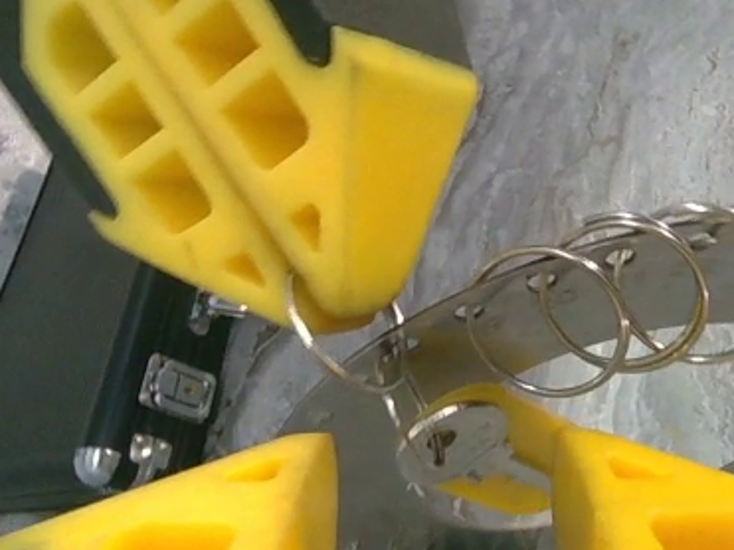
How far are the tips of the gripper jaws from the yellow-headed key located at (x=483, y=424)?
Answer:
0.021 meters.
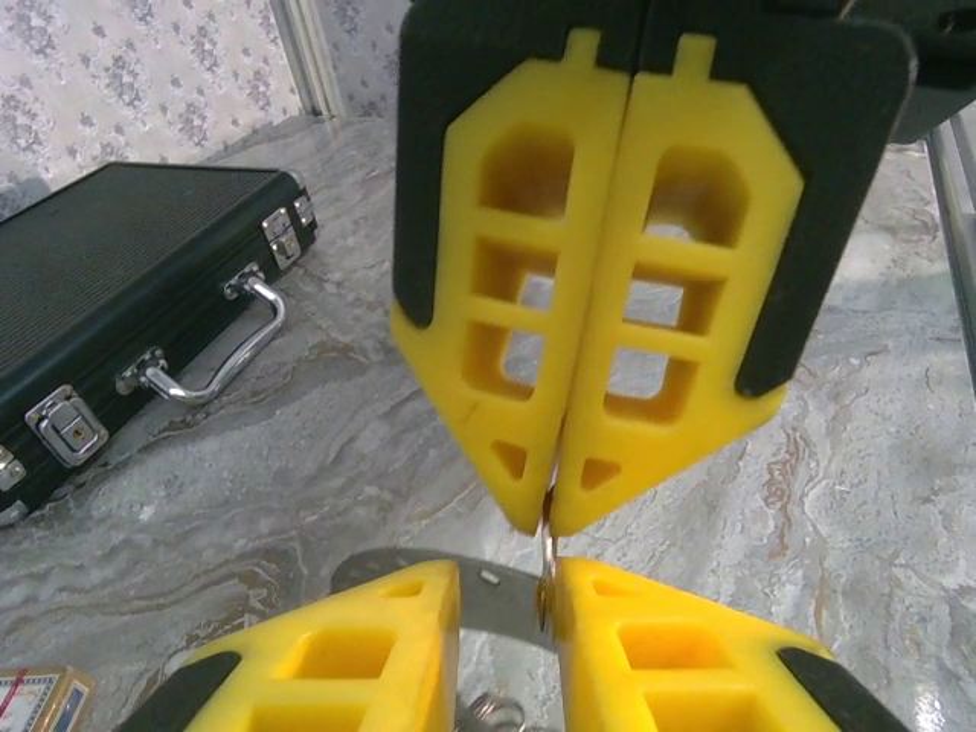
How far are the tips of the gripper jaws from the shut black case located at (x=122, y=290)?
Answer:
0.343 meters.
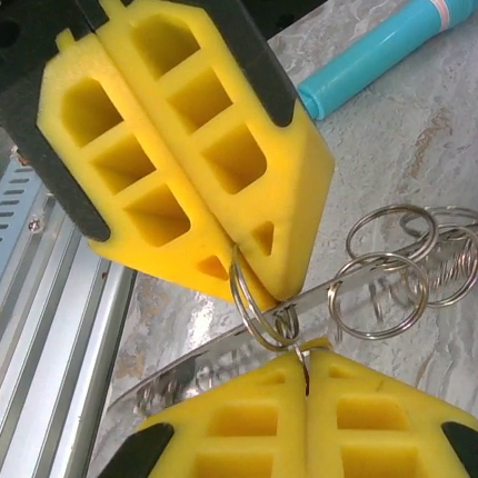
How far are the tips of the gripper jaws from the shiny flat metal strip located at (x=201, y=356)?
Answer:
0.177 meters.
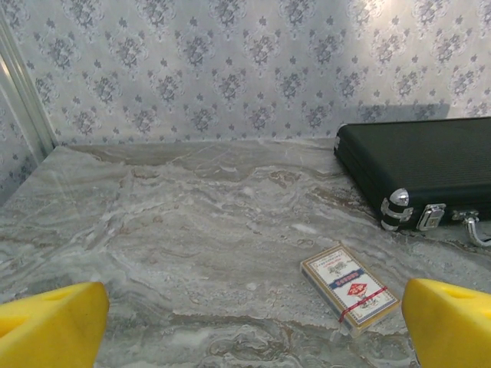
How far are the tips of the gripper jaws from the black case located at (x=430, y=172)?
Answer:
0.385 meters.
